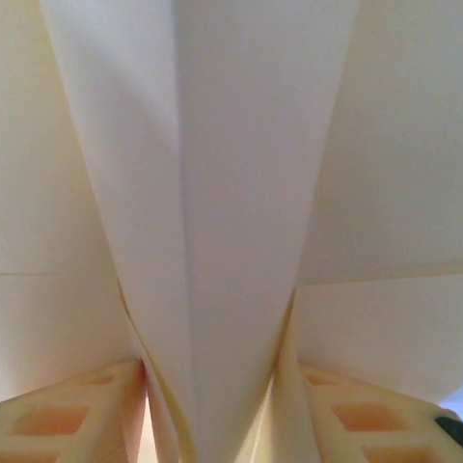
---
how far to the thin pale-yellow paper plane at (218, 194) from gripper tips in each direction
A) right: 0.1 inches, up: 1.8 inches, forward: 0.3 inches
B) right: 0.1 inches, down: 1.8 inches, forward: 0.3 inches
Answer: A
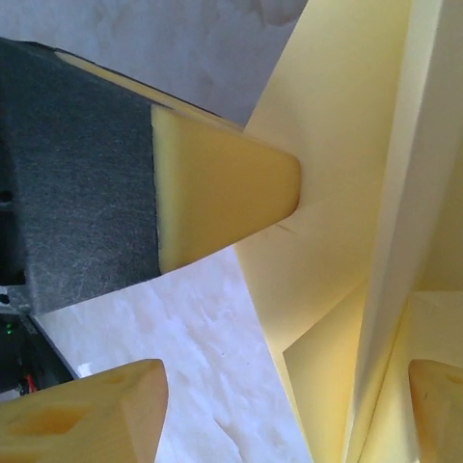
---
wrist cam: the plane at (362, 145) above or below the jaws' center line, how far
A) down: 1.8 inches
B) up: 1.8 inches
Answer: B
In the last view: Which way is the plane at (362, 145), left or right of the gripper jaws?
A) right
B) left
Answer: A
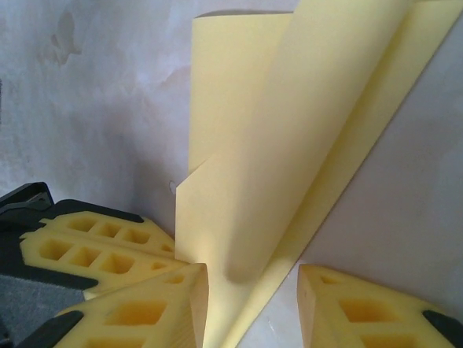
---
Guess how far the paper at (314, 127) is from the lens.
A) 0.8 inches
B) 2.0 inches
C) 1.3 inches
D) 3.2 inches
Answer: D
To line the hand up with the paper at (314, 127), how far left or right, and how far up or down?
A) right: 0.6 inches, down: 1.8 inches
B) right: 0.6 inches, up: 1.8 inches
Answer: B
